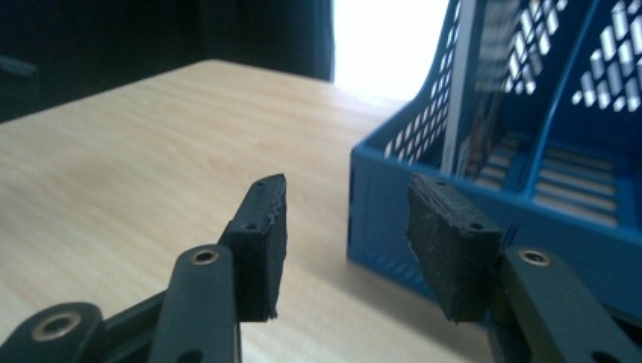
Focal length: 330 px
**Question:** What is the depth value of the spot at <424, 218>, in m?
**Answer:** 0.088

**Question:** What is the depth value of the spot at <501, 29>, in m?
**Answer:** 0.244

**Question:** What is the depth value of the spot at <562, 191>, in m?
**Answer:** 0.287

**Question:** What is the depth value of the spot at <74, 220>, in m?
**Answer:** 0.266

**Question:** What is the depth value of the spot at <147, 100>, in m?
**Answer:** 0.481

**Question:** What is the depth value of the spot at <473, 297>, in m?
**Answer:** 0.075

